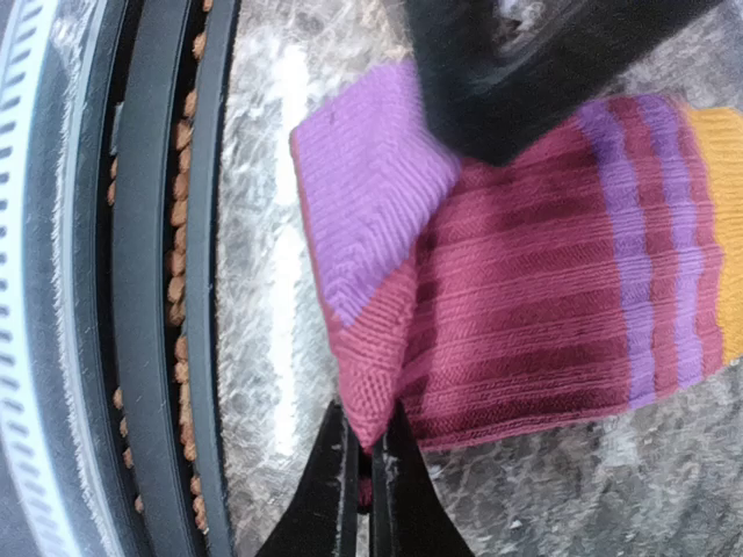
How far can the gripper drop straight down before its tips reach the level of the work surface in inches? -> 1.1
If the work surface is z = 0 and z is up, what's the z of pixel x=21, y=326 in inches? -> 0.0
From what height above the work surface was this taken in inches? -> 4.2
